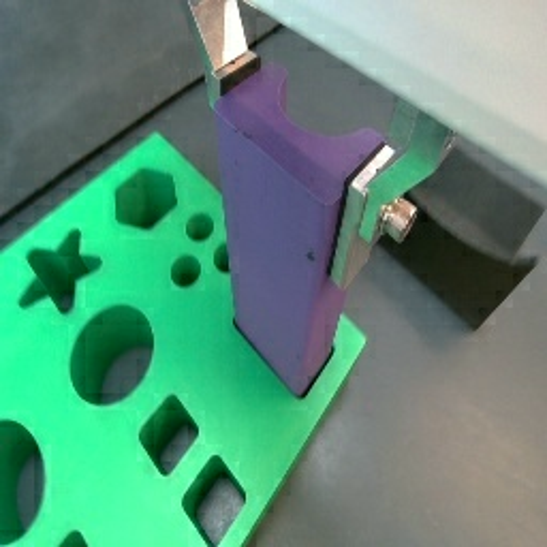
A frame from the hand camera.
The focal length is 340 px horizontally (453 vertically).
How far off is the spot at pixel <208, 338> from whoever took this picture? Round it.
About 9 in from the camera.
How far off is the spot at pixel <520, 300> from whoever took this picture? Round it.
About 11 in from the camera.
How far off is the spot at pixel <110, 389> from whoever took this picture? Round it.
About 10 in from the camera.
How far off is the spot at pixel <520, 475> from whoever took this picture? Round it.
About 9 in from the camera.
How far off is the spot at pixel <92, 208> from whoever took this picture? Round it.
About 10 in from the camera.
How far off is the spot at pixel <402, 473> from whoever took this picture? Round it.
About 9 in from the camera.
